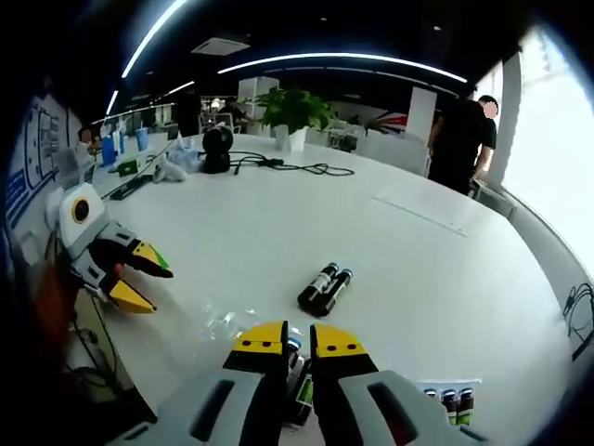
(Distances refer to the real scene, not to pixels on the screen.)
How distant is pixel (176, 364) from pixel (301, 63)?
Around 604.7 cm, point to point.
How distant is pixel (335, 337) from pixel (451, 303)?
Around 23.2 cm, point to point.
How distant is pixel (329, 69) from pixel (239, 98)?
Around 282.8 cm, point to point.
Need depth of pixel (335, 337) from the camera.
Looks like 8.4 cm.
